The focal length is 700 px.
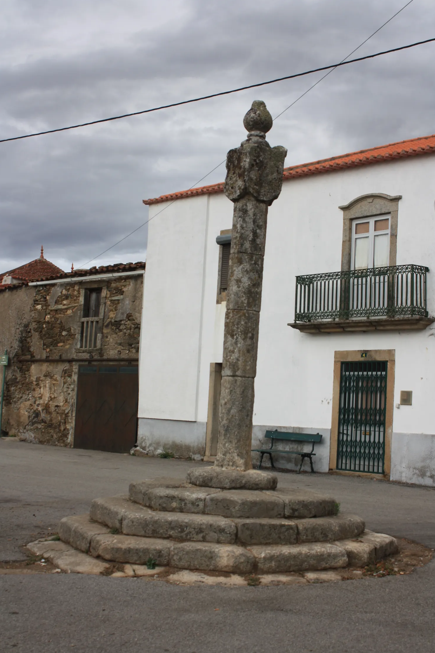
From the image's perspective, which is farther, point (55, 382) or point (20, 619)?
point (55, 382)

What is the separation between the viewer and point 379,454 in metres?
13.7

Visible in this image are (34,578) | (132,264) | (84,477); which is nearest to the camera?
(34,578)

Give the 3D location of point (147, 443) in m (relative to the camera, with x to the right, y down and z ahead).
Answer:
(-1.74, 2.91, 17.43)

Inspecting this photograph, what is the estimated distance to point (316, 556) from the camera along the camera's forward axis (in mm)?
5413

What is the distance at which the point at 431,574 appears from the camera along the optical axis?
5405 mm

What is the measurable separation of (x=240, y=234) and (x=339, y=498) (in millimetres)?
4833

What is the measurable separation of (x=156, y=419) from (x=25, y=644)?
537 inches

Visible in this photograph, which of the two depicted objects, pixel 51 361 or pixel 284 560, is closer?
pixel 284 560

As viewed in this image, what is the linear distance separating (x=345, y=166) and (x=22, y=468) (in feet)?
28.9

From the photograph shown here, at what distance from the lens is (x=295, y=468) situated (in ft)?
48.1

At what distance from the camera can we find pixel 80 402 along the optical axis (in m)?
19.3

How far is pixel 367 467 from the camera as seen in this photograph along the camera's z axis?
1384 cm

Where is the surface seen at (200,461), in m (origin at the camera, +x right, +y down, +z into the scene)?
(-0.39, 3.12, 16.15)

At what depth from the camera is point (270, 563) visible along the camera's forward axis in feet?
17.3

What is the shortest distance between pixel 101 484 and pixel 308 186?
814cm

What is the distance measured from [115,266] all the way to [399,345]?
8.63 meters

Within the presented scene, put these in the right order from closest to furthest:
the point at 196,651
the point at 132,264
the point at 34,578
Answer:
1. the point at 196,651
2. the point at 34,578
3. the point at 132,264

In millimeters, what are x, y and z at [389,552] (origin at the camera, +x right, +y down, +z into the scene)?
(1482, 1953, 6022)

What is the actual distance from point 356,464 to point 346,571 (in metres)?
8.83

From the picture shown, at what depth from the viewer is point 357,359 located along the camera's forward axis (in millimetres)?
14169

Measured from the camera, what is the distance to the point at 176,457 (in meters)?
16.8
